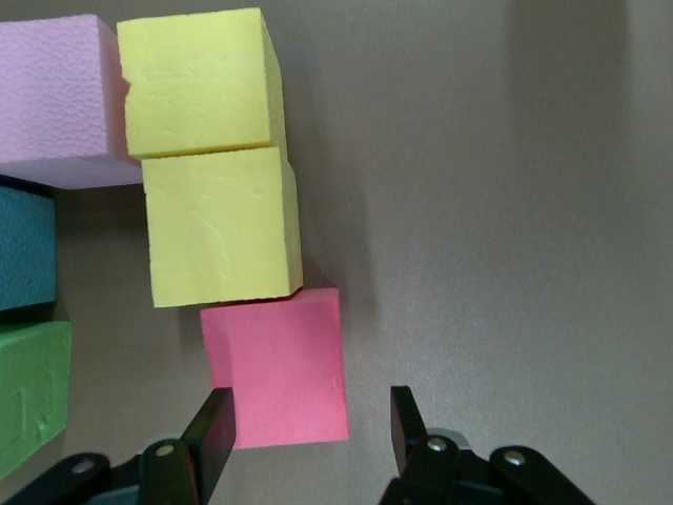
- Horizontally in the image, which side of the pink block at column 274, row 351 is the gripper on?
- right
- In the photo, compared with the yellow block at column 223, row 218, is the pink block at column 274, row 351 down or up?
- down
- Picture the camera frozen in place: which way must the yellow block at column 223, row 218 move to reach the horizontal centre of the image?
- right
